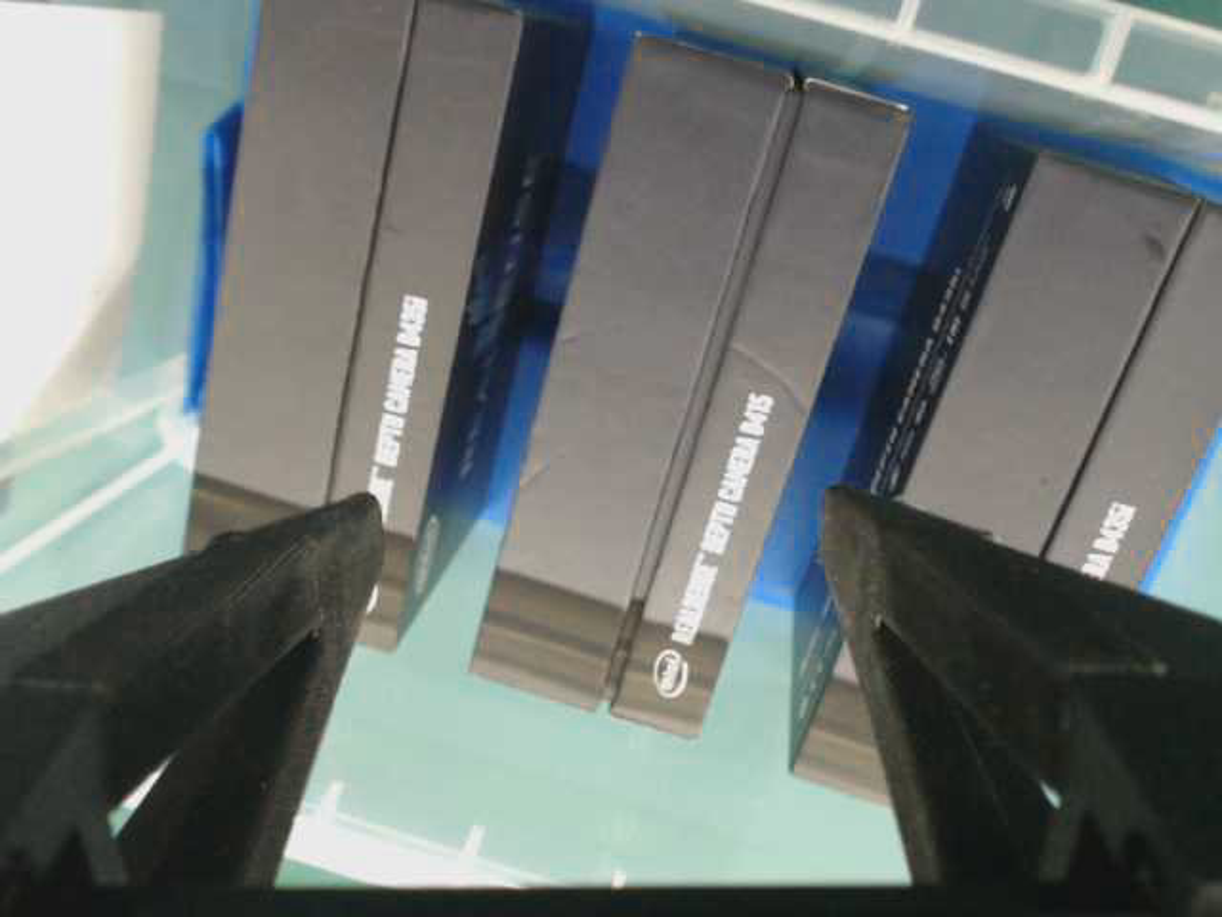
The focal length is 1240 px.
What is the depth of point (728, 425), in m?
0.254
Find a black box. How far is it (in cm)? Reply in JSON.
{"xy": [701, 115], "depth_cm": 23.3}
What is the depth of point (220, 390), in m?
0.270
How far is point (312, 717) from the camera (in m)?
0.138
